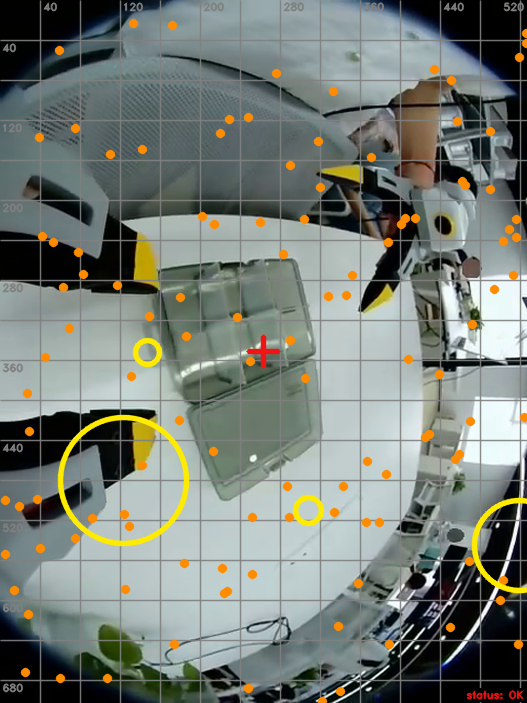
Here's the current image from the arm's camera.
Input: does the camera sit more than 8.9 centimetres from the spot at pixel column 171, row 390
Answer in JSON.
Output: {"result": true}
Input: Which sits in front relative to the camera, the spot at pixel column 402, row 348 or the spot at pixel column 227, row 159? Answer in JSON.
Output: {"result": "spot at pixel column 227, row 159"}
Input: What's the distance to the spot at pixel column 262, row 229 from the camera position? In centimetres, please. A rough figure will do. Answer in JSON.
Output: {"result_cm": 28}
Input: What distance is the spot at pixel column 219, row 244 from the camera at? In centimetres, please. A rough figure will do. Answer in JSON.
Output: {"result_cm": 24}
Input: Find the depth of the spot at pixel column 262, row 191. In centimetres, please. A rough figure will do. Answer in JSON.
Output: {"result_cm": 27}
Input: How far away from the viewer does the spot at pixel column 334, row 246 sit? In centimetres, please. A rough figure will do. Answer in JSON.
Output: {"result_cm": 37}
